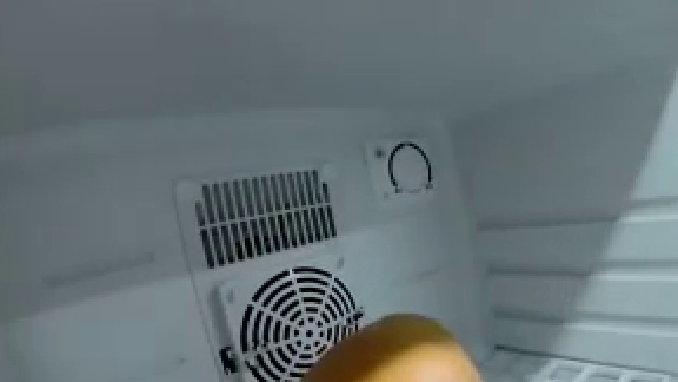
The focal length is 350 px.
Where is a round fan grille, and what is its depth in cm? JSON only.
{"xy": [300, 310], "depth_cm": 21.0}
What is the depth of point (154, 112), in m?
0.154
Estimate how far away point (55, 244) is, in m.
0.134
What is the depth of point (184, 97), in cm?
14.9
